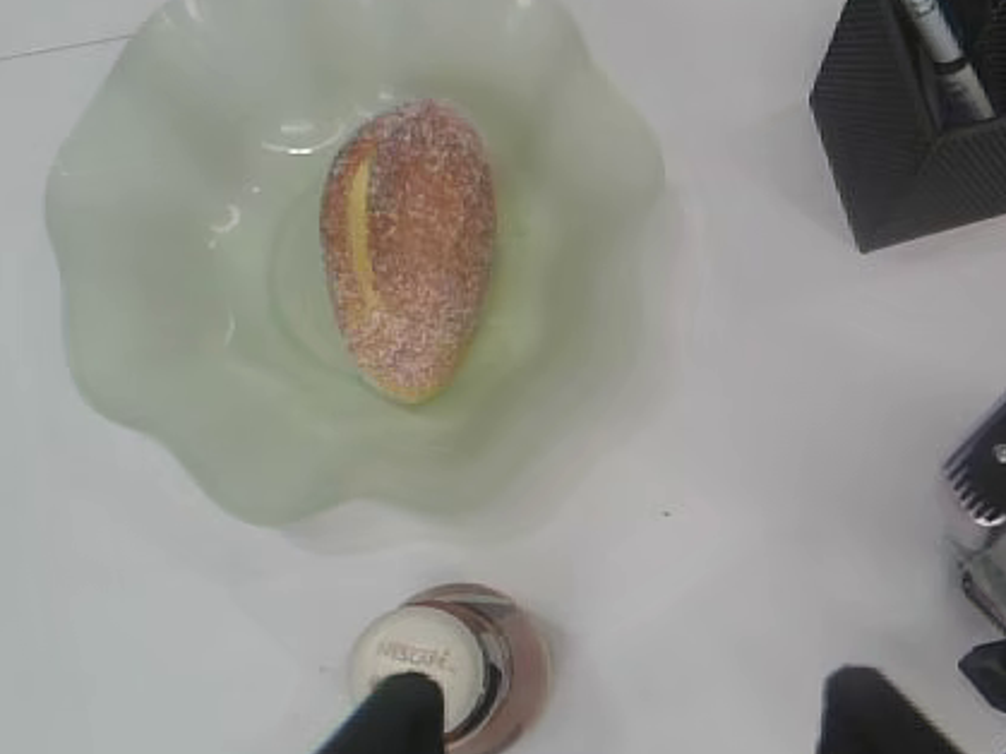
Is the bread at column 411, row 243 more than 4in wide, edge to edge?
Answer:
no
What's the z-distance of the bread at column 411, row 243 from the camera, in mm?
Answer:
411mm
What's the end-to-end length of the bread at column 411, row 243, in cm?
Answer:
10.9cm
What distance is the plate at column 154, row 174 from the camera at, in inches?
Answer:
17.6in
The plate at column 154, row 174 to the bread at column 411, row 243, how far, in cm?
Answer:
11.4cm
